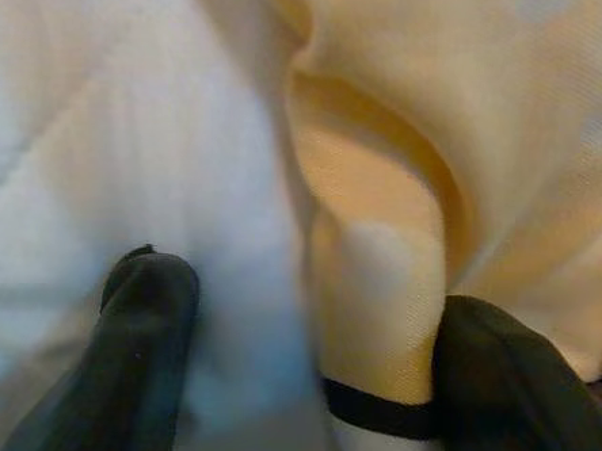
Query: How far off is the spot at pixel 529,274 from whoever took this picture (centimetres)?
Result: 9.8
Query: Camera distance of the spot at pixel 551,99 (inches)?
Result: 3.3
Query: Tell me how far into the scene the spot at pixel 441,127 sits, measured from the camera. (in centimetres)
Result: 7.7
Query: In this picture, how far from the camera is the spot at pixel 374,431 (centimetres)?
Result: 8.6
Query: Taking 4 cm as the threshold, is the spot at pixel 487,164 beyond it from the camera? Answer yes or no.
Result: Yes.
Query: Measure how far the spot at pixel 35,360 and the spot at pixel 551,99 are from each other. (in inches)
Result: 3.7
